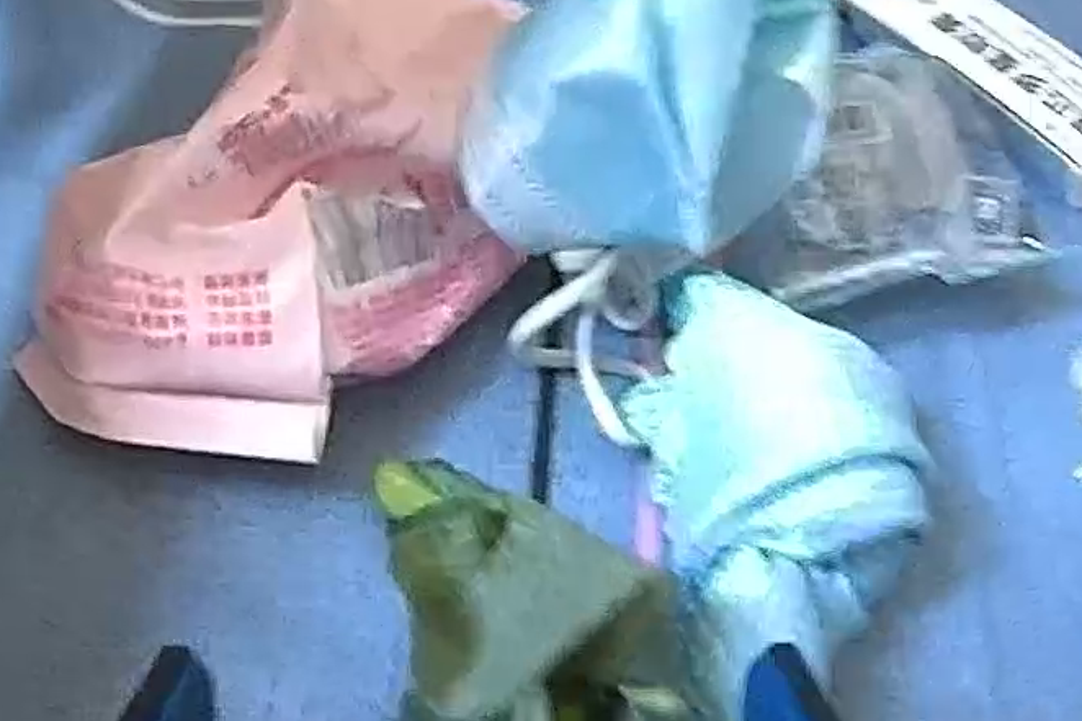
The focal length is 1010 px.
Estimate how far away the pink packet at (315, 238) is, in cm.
18.0
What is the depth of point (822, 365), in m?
0.17
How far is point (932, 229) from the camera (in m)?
0.19
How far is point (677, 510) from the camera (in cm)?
16.4
